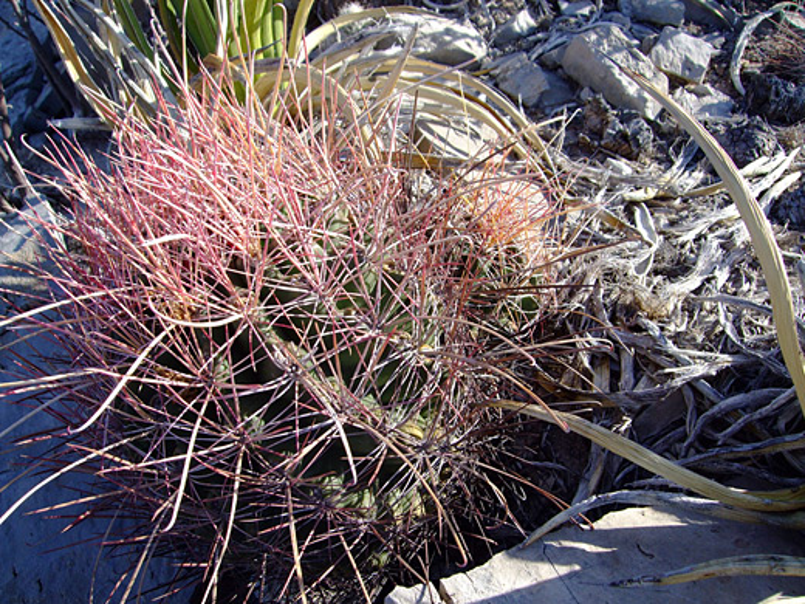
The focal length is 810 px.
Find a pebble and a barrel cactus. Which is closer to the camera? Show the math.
Pebble: pixel (606, 70), depth ~ 62.3 cm
Barrel cactus: pixel (293, 343), depth ~ 38.9 cm
Comparison: 38.9 < 62.3
Closer: barrel cactus
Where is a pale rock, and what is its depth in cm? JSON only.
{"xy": [426, 41], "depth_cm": 65.2}
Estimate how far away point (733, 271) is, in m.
0.520
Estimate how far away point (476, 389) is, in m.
0.419
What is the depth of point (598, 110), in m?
0.612
